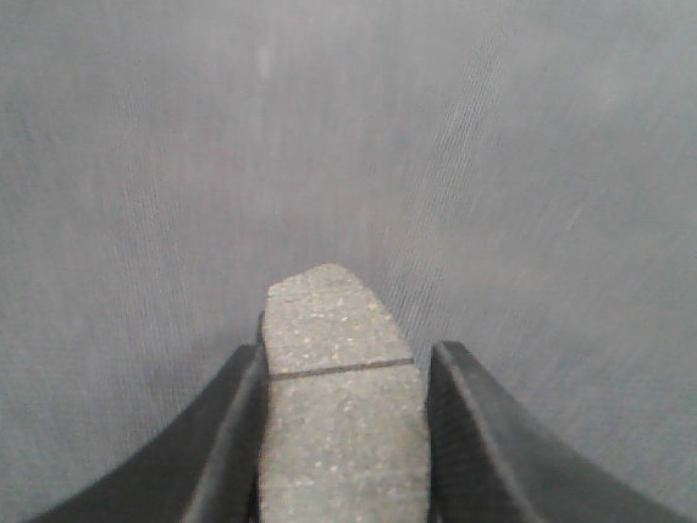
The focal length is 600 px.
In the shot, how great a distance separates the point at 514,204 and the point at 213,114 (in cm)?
13.6

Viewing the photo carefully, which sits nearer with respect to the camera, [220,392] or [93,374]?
[220,392]

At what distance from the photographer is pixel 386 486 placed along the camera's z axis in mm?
104

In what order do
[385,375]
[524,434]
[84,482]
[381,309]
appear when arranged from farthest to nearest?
[84,482] → [381,309] → [385,375] → [524,434]

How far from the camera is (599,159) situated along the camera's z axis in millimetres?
271

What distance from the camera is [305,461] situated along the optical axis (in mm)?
105

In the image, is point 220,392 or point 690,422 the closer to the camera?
point 220,392

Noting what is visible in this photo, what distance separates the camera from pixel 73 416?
199 mm

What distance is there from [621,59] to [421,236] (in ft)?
0.515

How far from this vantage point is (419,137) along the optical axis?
0.267 m

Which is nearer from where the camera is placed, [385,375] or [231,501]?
[231,501]

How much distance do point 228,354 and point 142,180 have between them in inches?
3.27

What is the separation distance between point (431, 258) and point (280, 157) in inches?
3.05

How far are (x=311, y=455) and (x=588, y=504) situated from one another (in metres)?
0.050

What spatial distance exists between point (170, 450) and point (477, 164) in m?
0.210

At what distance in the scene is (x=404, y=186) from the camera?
0.254 metres

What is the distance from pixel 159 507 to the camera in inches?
2.65

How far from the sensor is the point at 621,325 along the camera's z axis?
232 millimetres

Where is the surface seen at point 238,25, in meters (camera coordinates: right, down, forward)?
(-0.054, -0.116, 0.291)

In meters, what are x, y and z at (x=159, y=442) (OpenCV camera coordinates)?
(-0.025, 0.024, 0.083)

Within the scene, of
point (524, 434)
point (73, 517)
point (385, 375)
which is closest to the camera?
point (73, 517)

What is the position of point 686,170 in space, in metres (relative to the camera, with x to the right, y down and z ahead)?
(0.153, -0.041, 0.273)

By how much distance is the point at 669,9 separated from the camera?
0.329m
